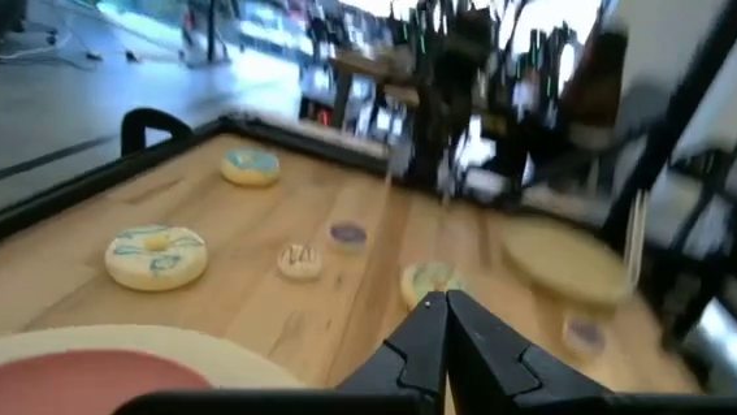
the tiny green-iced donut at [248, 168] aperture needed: 0.08 m.
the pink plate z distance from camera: 0.26 m.
